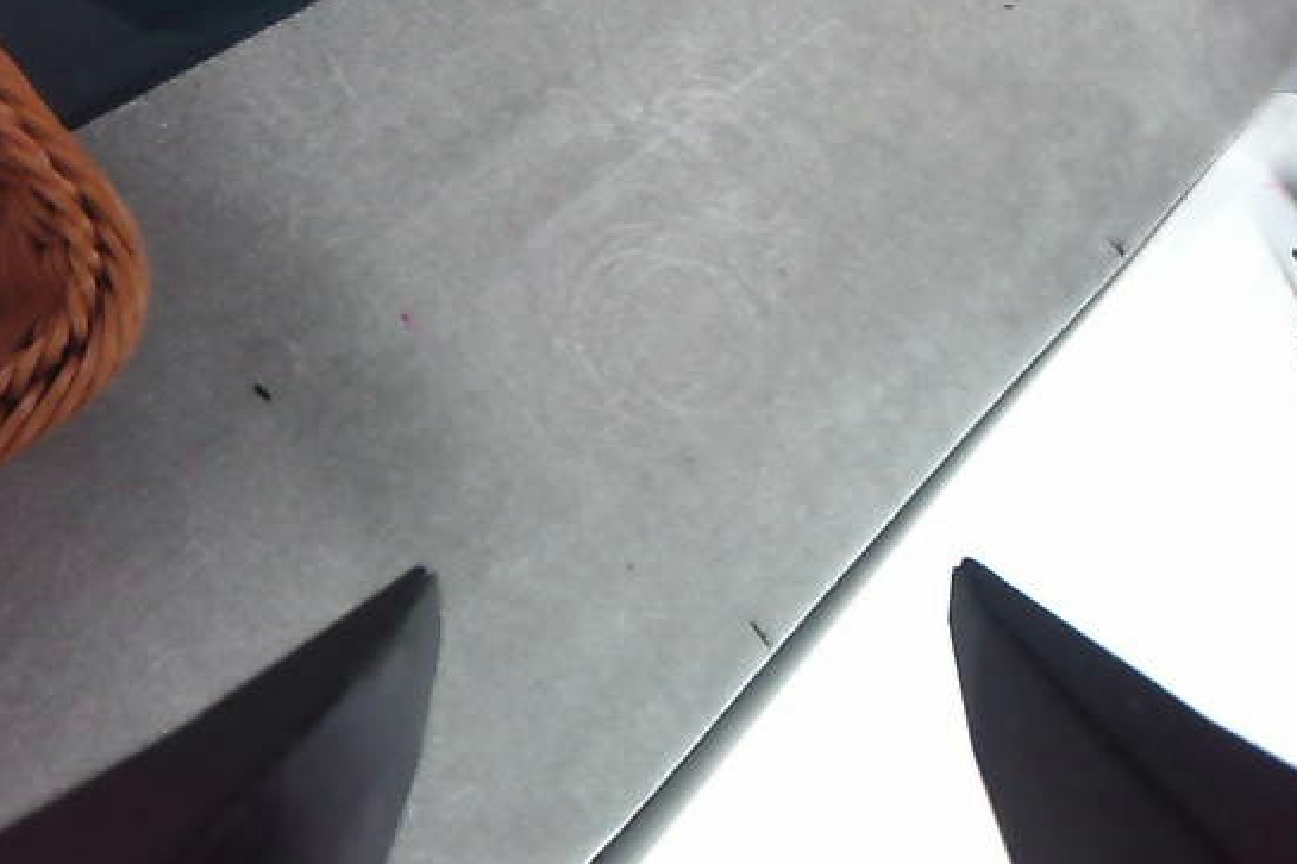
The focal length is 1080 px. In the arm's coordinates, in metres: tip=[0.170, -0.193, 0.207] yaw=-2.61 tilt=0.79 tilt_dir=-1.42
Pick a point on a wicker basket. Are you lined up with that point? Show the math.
Wicker basket: pixel (32, 260)
Where the gripper would land if lowered vertically: (450, 683)
Error right in the picture ≈ -0.103 m
Error up in the picture ≈ 0.081 m
Picture right, in the arm's axes = (cos(yaw), sin(yaw)) = (cos(-2.61), sin(-2.61)) = (-0.862, -0.507)
Picture up, in the arm's axes = (-sin(yaw), cos(yaw)) = (0.507, -0.862)
Move = error right × picture right + error up × picture up = -0.103 × (-0.862, -0.507) + 0.081 × (0.507, -0.862) = (0.130, -0.018) m
Target = tip + move = (0.170, -0.193) + (0.130, -0.018) = (0.300, -0.211) m
Length of the move = √(0.130² + (-0.018)²) = 0.131 m
Lined up (within 0.02 m)? 0.131 ≥ 0.02, so no
